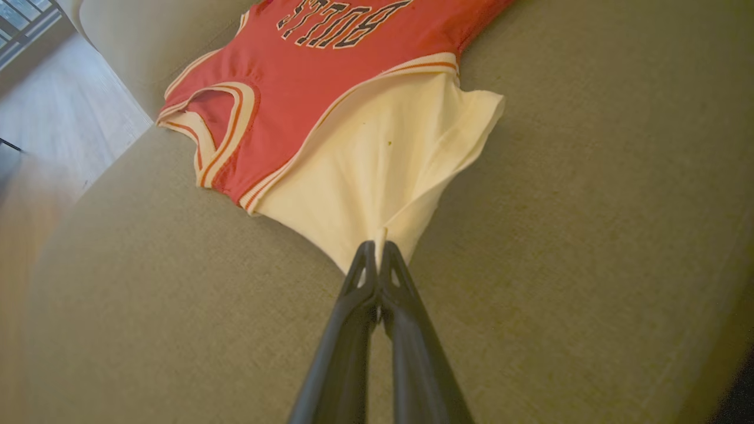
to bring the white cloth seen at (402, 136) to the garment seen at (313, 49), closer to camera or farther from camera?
Farther.
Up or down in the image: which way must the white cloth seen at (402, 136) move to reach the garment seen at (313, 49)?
Up.
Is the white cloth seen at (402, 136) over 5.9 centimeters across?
Yep.
